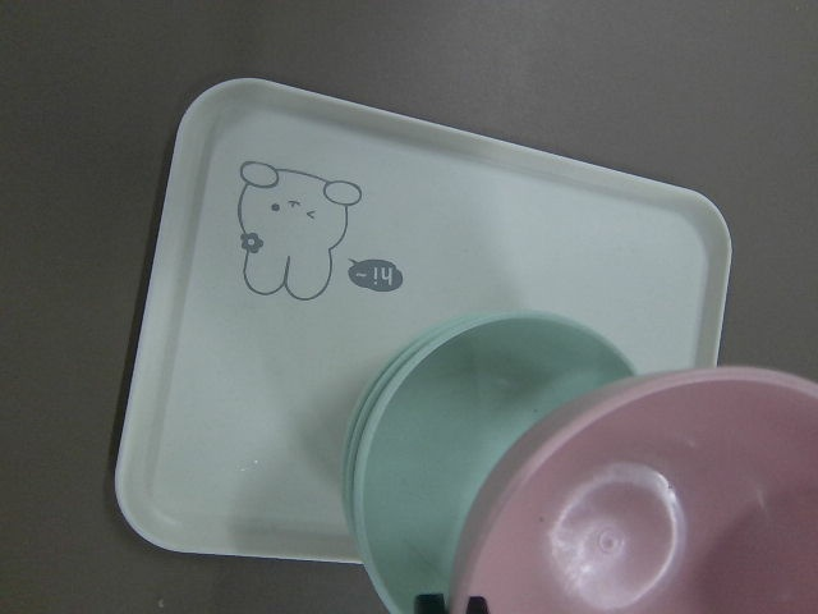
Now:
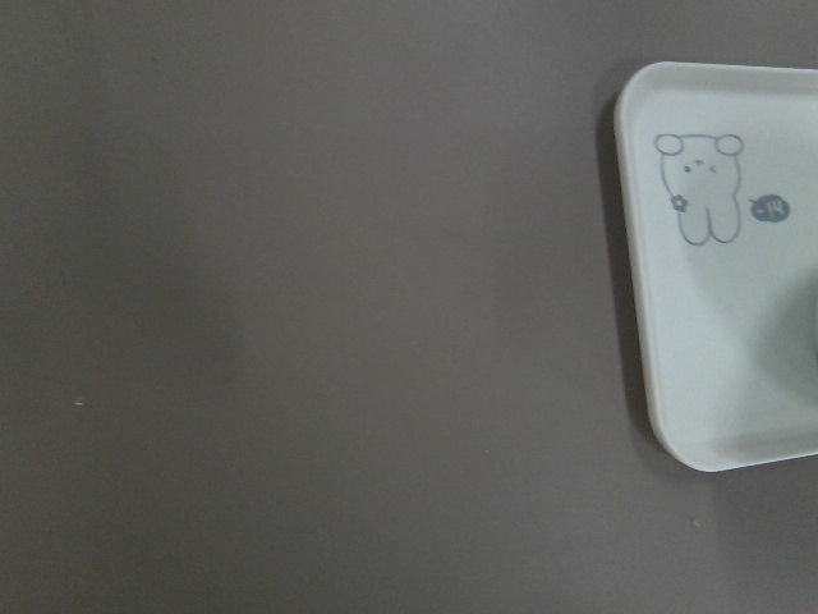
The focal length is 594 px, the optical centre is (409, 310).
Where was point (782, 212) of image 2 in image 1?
[391, 282]
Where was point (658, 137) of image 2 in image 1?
[247, 163]
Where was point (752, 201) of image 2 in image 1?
[353, 261]
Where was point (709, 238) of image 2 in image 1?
[281, 290]
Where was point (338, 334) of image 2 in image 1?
out of view
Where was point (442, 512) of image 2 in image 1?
out of view
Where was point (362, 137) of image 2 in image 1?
out of view
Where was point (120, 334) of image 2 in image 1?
out of view
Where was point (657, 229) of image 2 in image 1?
[212, 263]
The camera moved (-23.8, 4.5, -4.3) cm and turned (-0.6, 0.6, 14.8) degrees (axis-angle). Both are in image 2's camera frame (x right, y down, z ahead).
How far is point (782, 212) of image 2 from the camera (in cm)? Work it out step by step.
Match in image 1: (391, 282)
Lens distortion: small
Corrected for the turn = (391, 282) rotated by (0.6, -0.6, -14.8) degrees = (377, 282)
Parallax in x = 377 - 782 = -405 px
Pixels from centre = 377 - 409 = -32 px
Depth = (focal length · move right - pixels from centre · move ahead) / parallax = (594 · (-23.8) - (-32) · (-4.3)) / (-405) = (-14137.2 - 137.6) / (-405) = -14274.8 / (-405) = 35.2 cm
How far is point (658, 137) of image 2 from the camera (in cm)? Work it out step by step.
Match in image 1: (247, 163)
Lens distortion: small
Corrected for the turn = (247, 163) rotated by (0.6, -0.6, -14.8) degrees = (207, 203)
Parallax in x = 207 - 658 = -451 px
Pixels from centre = 207 - 409 = -202 px
Depth = (focal length · move right - pixels from centre · move ahead) / parallax = (594 · (-23.8) - (-202) · (-4.3)) / (-451) = (-14137.2 - 868.6) / (-451) = -15005.8 / (-451) = 33.3 cm
